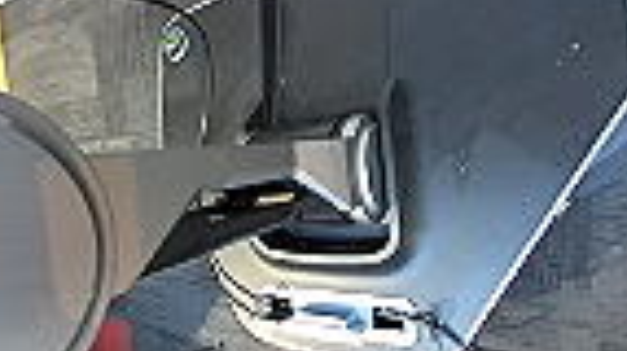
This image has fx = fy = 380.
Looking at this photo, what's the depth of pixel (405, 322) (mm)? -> 464 mm
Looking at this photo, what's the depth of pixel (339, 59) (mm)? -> 545 mm
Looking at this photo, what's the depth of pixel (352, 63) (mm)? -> 534 mm
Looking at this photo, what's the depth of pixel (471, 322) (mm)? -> 432 mm
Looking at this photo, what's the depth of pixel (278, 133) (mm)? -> 478 mm
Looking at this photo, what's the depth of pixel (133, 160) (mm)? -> 200 mm
